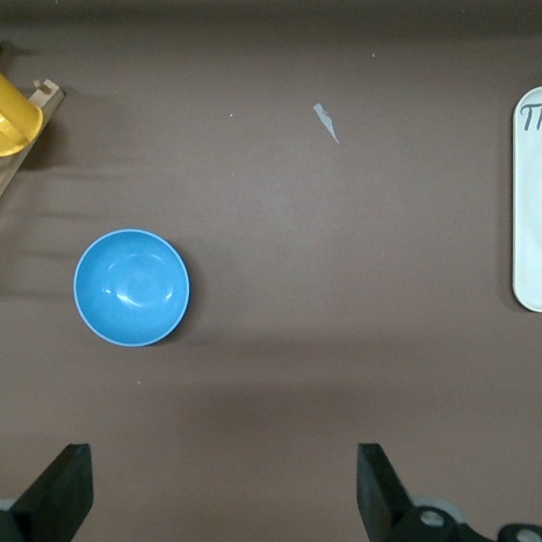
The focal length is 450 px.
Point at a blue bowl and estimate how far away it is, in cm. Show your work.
Location: (130, 283)
Edges: (131, 229), (131, 346)
Size in pixels = 346 - 229 = 117 px
True size: about 13.7 cm
Distance from the camera = focal length * true size / size in pixels = 450 * 13.7 / 117 = 52.7 cm
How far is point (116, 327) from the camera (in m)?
0.541
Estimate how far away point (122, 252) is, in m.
0.541
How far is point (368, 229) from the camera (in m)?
0.546
